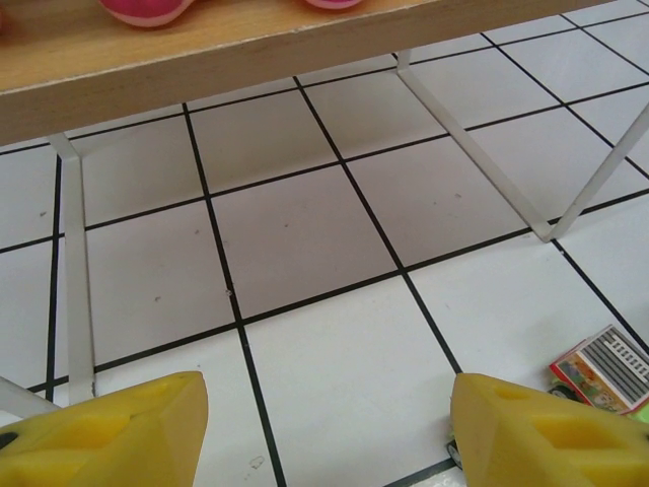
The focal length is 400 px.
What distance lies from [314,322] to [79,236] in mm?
164

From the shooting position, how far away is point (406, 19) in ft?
0.318

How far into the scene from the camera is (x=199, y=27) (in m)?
0.089

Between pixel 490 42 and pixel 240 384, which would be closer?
pixel 240 384

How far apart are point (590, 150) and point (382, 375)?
0.240m

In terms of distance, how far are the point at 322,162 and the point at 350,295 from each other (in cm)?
11.1

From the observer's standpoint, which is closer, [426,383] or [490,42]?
[426,383]

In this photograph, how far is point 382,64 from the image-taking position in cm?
36.9

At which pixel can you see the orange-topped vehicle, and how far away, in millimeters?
(603, 370), 168 millimeters

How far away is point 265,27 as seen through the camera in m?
0.089

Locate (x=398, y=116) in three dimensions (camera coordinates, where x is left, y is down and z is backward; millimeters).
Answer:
(-62, -106, -326)

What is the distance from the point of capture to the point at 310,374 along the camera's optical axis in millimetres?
206

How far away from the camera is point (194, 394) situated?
87mm

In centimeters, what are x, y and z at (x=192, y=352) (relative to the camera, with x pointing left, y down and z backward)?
(7.0, 5.7, -21.3)

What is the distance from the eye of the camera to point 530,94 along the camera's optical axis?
1.120ft

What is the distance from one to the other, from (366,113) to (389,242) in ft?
0.432

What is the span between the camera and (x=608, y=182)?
0.281 meters

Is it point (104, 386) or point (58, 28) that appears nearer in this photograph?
point (58, 28)
